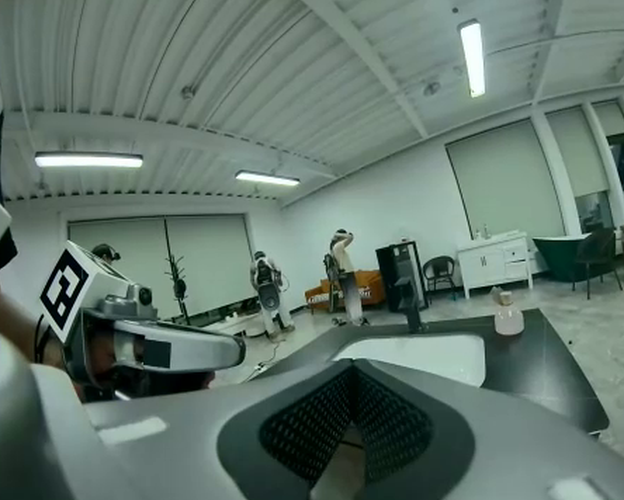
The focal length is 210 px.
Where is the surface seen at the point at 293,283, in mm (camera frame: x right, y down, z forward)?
(-476, 805, 5245)

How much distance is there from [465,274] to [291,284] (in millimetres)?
3862

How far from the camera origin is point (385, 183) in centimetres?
367.5

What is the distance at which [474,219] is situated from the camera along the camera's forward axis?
2.758m

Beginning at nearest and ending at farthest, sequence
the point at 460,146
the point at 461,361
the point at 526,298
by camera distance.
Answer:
1. the point at 461,361
2. the point at 526,298
3. the point at 460,146

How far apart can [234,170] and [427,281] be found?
3.716 m

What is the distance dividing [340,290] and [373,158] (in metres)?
2.414

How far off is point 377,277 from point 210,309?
3.323 m

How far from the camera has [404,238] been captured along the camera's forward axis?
353.9 cm

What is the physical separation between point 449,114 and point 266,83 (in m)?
2.682

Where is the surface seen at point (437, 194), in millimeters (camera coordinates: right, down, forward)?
(2052, -962, 3077)

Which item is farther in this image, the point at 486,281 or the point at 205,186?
the point at 205,186

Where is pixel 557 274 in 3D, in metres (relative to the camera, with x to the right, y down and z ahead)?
(3.087, 0.288, 1.595)

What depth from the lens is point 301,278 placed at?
5358 mm

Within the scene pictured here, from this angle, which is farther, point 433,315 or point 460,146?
point 460,146

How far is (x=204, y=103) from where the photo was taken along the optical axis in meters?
1.870

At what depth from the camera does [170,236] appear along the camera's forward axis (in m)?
3.785

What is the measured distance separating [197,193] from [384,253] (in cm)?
357.8

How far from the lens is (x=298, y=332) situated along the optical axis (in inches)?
136.03

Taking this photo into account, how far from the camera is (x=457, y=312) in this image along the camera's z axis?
7.000 feet

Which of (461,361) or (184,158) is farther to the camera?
(184,158)

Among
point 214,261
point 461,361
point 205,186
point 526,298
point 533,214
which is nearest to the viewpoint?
point 461,361

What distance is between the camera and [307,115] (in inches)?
95.38
